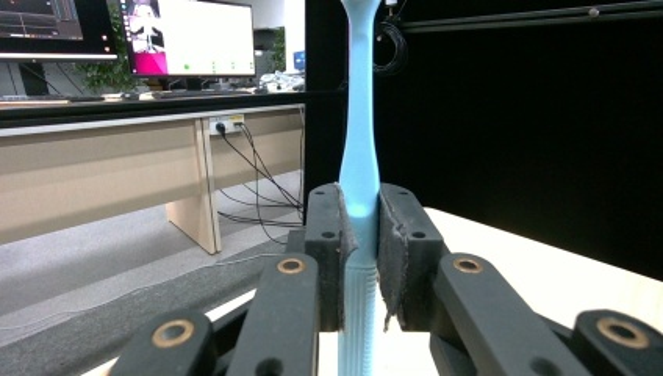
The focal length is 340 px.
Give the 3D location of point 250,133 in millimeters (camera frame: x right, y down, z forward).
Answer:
(-368, -248, 1546)

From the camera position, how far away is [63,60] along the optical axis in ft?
4.606

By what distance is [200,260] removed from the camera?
5.307 ft

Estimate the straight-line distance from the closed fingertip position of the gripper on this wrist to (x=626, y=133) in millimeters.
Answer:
1022

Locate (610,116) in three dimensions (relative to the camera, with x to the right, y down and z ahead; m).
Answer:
(0.698, -0.179, 0.842)

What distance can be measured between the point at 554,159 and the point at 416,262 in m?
1.064

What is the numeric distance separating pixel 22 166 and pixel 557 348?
4.863 ft

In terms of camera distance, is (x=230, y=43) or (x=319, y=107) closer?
(x=319, y=107)

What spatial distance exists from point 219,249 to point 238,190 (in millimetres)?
479

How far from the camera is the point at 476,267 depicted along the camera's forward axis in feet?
0.230

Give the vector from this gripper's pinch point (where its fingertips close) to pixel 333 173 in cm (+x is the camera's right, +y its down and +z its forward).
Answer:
(-0.1, -7.3, 133.7)

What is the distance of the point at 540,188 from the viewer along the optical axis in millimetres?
987

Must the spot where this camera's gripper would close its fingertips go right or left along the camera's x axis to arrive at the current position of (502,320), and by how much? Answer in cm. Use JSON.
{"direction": "right", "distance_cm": 1.8}

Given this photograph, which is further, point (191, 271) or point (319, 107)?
point (191, 271)

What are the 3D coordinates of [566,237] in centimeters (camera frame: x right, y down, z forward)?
(67.7, 14.1, 96.9)

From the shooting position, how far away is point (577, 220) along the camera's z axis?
0.940 m

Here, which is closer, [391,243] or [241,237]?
[391,243]

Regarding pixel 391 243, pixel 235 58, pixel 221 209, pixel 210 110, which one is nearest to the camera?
pixel 391 243

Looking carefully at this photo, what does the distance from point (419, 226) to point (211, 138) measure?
1482 millimetres

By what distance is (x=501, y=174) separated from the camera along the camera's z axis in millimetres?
1054

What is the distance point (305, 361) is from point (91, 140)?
4.704 feet

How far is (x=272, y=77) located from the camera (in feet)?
5.936

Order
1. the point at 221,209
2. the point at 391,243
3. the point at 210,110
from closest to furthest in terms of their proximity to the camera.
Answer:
the point at 391,243
the point at 210,110
the point at 221,209

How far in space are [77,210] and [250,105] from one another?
2.596ft

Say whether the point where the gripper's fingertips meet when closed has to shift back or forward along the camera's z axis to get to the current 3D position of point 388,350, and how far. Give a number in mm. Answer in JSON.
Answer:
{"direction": "forward", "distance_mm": 202}

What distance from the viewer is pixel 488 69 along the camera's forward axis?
1.011 meters

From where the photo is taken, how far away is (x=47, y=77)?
1.522m
